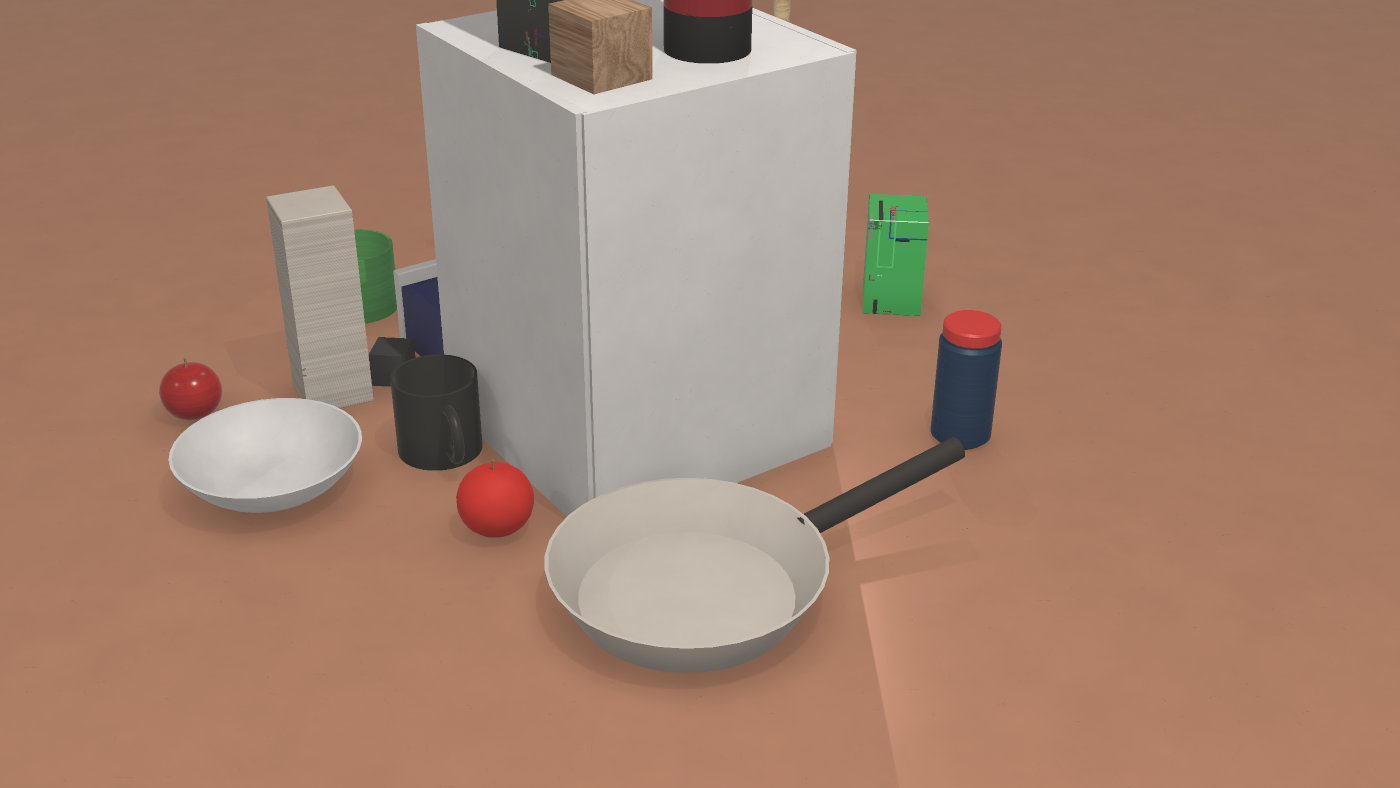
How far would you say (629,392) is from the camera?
1361mm

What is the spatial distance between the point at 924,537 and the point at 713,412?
0.223 metres

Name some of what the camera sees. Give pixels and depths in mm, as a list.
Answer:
- cube (601, 43): 1234 mm
- mug (436, 418): 1477 mm

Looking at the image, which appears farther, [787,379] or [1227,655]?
[787,379]

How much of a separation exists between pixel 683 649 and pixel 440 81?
0.557m

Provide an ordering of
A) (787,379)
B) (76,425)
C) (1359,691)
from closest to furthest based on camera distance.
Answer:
(1359,691)
(787,379)
(76,425)

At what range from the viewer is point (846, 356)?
170.9 centimetres

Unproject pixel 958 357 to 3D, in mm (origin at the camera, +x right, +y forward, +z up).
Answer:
(247, 1491, 35)

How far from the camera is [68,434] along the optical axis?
1.557m

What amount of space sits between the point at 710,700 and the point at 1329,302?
101.1cm

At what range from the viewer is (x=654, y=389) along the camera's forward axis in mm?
1377

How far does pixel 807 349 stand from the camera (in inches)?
57.89

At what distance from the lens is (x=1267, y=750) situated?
118.3 centimetres

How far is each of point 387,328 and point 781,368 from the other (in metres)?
0.523

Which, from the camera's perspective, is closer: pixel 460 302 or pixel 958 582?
pixel 958 582

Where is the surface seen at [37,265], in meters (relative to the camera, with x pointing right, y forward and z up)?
(-0.802, 1.888, 0.156)

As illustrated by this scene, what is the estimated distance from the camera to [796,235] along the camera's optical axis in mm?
1399

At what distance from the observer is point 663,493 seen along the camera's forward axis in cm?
141.3
